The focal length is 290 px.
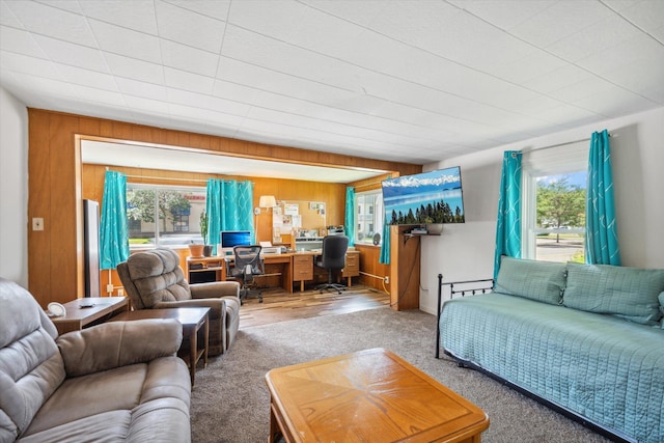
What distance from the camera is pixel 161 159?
4355 mm

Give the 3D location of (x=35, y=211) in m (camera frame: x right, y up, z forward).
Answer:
(-2.43, 0.09, 2.41)

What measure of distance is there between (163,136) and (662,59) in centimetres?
371

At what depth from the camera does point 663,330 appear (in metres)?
1.95

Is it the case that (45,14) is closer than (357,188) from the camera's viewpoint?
Yes

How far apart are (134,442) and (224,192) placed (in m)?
4.88

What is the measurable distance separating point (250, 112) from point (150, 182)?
3.74 metres

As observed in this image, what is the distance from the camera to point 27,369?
1354mm

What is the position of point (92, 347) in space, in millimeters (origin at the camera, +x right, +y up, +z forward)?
(-1336, -701, 1642)

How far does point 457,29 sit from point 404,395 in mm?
1803

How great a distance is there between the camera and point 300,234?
6.26 meters

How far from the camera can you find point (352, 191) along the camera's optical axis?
657 centimetres

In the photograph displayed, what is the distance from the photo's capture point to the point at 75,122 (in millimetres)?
2537

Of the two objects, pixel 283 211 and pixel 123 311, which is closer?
pixel 123 311

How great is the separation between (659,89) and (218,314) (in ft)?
12.5

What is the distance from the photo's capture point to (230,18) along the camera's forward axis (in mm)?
1329

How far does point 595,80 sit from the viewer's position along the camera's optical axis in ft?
6.16

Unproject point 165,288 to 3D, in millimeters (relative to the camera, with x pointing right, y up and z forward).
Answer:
(-1610, -652, 2840)

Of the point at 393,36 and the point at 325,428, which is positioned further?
the point at 393,36

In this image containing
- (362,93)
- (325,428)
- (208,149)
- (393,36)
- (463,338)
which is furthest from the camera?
(208,149)

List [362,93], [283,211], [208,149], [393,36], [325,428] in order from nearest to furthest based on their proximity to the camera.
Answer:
1. [325,428]
2. [393,36]
3. [362,93]
4. [208,149]
5. [283,211]

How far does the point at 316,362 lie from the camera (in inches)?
71.1

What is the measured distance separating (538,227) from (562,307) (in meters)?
1.06
